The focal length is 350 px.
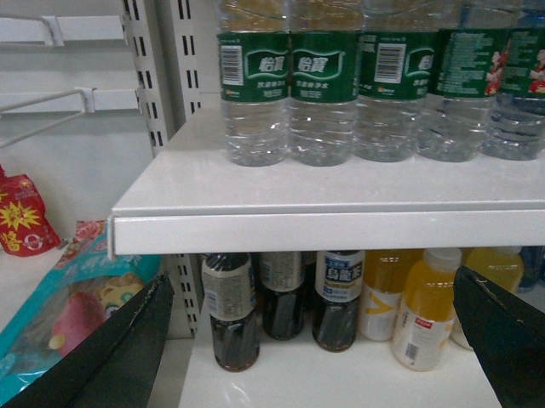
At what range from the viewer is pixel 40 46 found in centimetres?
49.7

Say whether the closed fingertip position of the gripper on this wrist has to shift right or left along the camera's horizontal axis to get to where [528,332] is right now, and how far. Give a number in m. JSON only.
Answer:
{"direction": "right", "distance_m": 0.046}

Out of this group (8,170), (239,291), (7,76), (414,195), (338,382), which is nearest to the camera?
(414,195)

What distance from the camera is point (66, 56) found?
20.17 inches

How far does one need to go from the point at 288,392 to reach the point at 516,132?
39.8cm

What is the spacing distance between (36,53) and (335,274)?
54.1cm

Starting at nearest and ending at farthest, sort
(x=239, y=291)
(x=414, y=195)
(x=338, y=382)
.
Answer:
(x=414, y=195)
(x=239, y=291)
(x=338, y=382)

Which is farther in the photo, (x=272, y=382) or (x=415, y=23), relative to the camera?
(x=272, y=382)

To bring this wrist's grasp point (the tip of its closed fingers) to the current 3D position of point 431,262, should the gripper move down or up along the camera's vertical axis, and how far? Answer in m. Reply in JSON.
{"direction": "down", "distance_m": 0.036}

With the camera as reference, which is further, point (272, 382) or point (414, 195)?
point (272, 382)

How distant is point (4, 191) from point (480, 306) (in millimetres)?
698

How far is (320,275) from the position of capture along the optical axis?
0.43 m

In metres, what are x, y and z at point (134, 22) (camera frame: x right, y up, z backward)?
(-0.214, 0.283, -0.506)

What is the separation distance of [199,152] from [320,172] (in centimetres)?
14.0

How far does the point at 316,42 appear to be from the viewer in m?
0.27

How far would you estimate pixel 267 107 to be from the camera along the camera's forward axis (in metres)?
0.30

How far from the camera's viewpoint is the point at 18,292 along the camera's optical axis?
53.2 centimetres

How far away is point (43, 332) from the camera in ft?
1.37

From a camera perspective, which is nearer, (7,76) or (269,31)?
(269,31)

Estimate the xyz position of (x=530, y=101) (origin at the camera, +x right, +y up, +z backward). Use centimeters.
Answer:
(22.9, 10.1, -30.9)

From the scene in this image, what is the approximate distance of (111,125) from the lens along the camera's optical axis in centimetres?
56.9

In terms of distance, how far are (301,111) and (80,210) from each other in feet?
1.72

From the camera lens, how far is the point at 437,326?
412 millimetres

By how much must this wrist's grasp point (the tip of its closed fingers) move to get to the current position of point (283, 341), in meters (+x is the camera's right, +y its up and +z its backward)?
(-0.003, -0.172, -0.409)

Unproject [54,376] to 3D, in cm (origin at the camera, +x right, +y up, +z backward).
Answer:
(-4.2, -3.1, -6.3)

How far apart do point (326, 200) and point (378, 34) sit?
14.8cm

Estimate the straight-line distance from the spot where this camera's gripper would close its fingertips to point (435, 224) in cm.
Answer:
19.8
